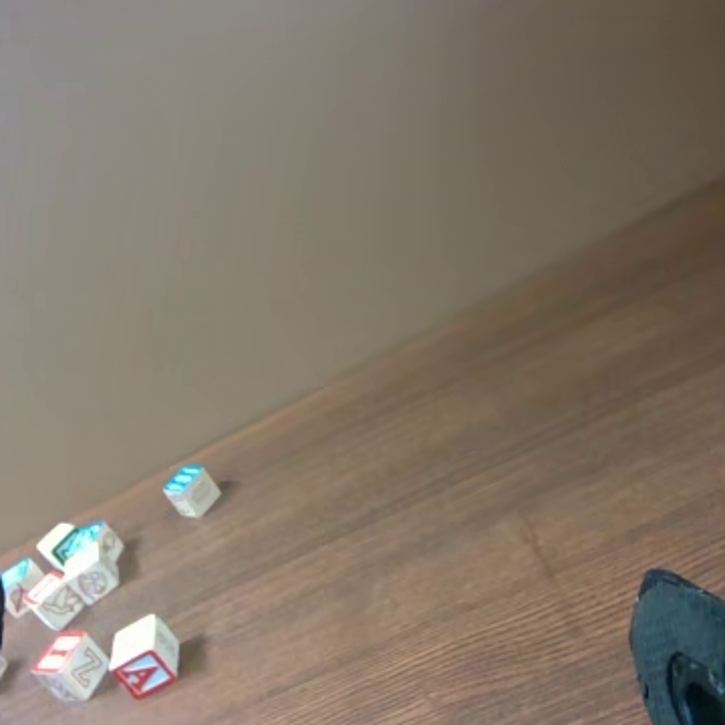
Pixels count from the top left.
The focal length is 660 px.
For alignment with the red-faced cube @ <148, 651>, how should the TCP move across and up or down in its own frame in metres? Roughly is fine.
Left: 0.10 m and down: 0.24 m.

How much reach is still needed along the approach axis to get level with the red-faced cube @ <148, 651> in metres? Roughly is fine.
0.20 m.

